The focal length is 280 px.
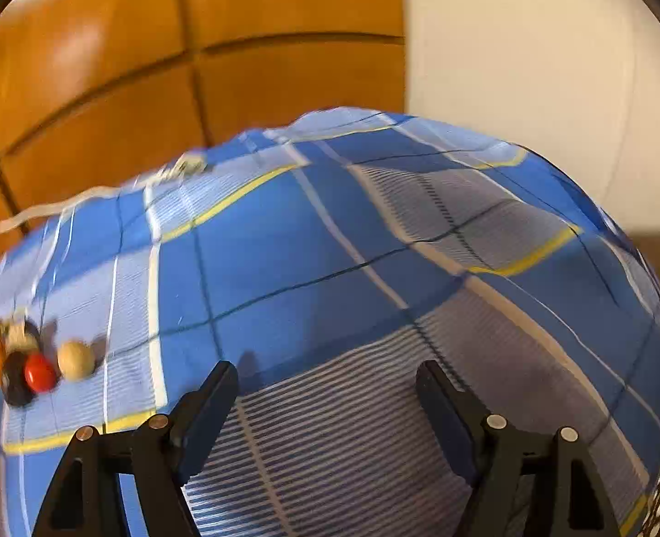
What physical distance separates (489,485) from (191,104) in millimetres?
486

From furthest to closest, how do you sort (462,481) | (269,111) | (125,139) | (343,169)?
1. (269,111)
2. (125,139)
3. (343,169)
4. (462,481)

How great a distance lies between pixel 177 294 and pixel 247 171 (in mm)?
123

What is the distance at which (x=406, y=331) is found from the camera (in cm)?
13.6

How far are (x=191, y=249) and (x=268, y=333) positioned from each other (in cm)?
10.5

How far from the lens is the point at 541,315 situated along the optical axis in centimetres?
11.5

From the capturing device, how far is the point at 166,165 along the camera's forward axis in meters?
0.359

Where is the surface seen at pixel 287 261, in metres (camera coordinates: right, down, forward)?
(-0.027, -0.004, 0.179)

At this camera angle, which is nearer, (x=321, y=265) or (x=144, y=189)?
(x=321, y=265)

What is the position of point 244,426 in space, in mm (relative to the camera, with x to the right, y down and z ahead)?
(-36, 66, 102)

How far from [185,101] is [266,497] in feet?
1.523

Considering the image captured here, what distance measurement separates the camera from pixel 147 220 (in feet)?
0.732

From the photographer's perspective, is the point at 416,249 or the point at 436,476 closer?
the point at 436,476

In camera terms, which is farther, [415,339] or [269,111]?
[269,111]

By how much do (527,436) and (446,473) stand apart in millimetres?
45

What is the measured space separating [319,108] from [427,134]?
19.7cm

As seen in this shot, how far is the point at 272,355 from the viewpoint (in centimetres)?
12.9

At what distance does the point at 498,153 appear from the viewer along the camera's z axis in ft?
1.061

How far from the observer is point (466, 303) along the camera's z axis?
0.136 metres

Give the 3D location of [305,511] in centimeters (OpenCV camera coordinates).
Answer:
(-0.9, 8.9, 7.5)

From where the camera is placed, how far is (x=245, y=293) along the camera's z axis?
0.160 metres

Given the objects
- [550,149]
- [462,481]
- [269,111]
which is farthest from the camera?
[269,111]

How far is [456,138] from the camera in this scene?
0.353 m
